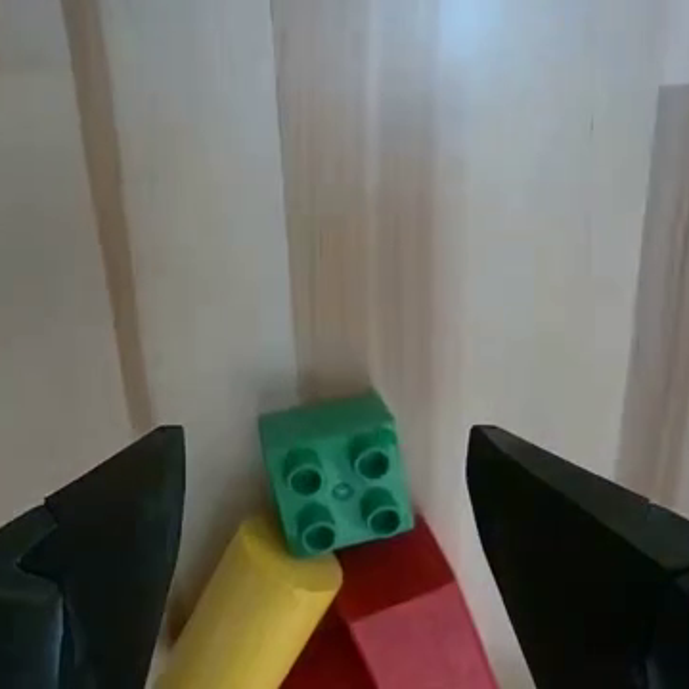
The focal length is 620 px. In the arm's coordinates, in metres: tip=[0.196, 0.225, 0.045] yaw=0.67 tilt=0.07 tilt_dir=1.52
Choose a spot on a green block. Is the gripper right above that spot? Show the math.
Green block: at (332, 469)
Spot straight below the gripper: (300, 361)
Offset right in the image ≈ 0.005 m
Offset up in the image ≈ -0.022 m
Image right, in the arm's axes = (cos(yaw), sin(yaw)) = (cos(0.67), sin(0.67)) = (0.784, 0.621)
Image up, in the arm's axes = (-sin(yaw), cos(yaw)) = (-0.621, 0.784)
Move = offset right × image right + offset up × image up = 0.005 × (0.784, 0.621) + (-0.022) × (-0.621, 0.784) = (0.018, -0.014) m
New position = tip + move = (0.196, 0.225) + (0.018, -0.014) = (0.214, 0.211) m
Distance to move = √(0.018² + (-0.014)²) = 0.023 m
Lined up (within 0.02 m)? 0.023 ≥ 0.02, so no
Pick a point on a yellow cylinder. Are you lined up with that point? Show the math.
Yellow cylinder: at (249, 603)
Spot straight below the gripper: (300, 361)
Offset right in the image ≈ -0.015 m
Offset up in the image ≈ -0.059 m
Image right, in the arm's axes = (cos(yaw), sin(yaw)) = (cos(0.67), sin(0.67)) = (0.784, 0.621)
Image up, in the arm's axes = (-sin(yaw), cos(yaw)) = (-0.621, 0.784)
Move = offset right × image right + offset up × image up = -0.015 × (0.784, 0.621) + (-0.059) × (-0.621, 0.784) = (0.025, -0.056) m
New position = tip + move = (0.196, 0.225) + (0.025, -0.056) = (0.221, 0.169) m
Distance to move = √(0.025² + (-0.056)²) = 0.061 m
Lined up (within 0.02 m)? 0.061 ≥ 0.02, so no
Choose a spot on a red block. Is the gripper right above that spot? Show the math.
Red block: at (412, 613)
Spot straight below the gripper: (300, 361)
Offset right in the image ≈ 0.027 m
Offset up in the image ≈ -0.060 m
Image right, in the arm's axes = (cos(yaw), sin(yaw)) = (cos(0.67), sin(0.67)) = (0.784, 0.621)
Image up, in the arm's axes = (-sin(yaw), cos(yaw)) = (-0.621, 0.784)
Move = offset right × image right + offset up × image up = 0.027 × (0.784, 0.621) + (-0.060) × (-0.621, 0.784) = (0.058, -0.030) m
New position = tip + move = (0.196, 0.225) + (0.058, -0.030) = (0.254, 0.195) m
Distance to move = √(0.058² + (-0.030)²) = 0.065 m
Lined up (within 0.02 m)? 0.065 ≥ 0.02, so no
